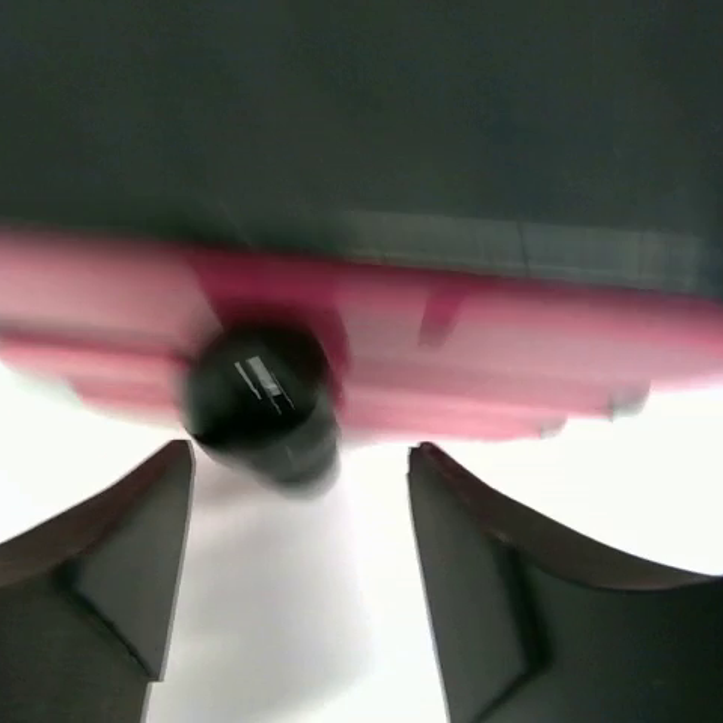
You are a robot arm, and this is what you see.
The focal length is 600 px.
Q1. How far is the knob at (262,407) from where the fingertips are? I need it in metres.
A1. 0.05 metres.

